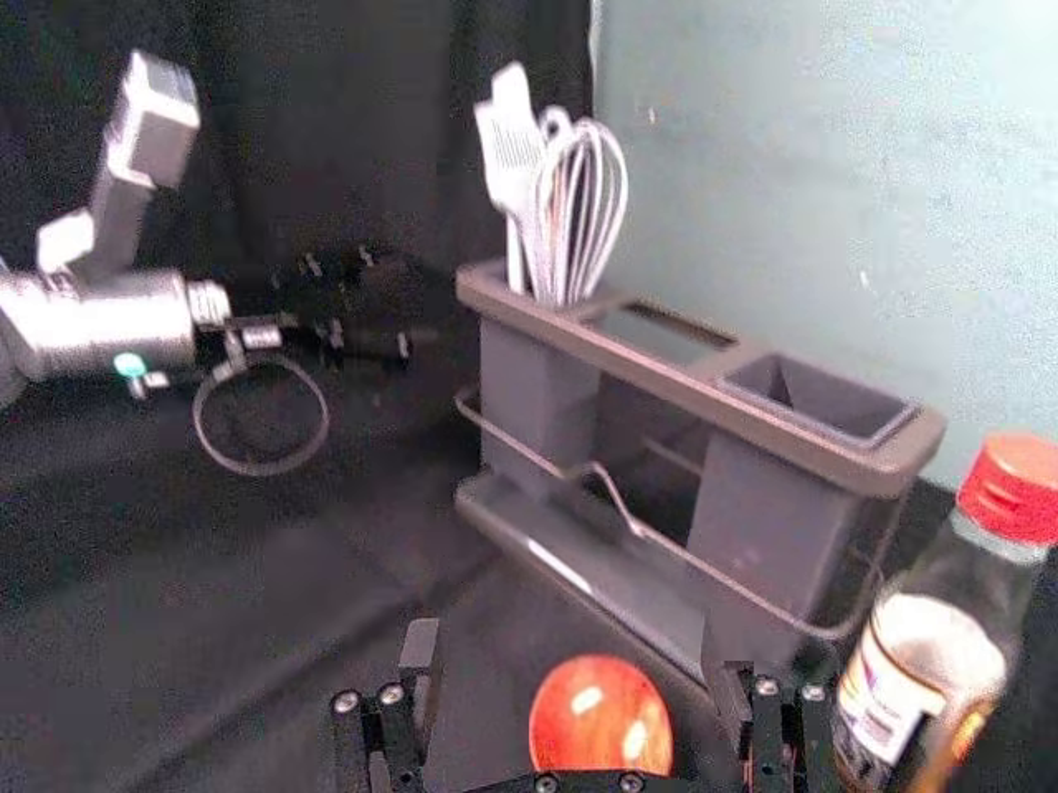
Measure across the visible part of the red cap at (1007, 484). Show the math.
Real size ~ 3.3 cm
Edge pixels: (1007, 435), (1007, 537)
Apparent size = 537 - 435 = 102 px
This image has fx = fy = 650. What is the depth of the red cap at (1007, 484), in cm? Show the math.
Depth = focal length * real size / apparent size = 650 * 3.3 / 102 = 21.0 cm
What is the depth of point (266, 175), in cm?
79.4
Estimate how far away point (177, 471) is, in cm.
45.1
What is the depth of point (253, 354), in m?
0.413
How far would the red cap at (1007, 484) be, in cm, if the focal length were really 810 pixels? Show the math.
Depth = focal length * real size / apparent size = 810 * 3.3 / 102 = 26.2 cm
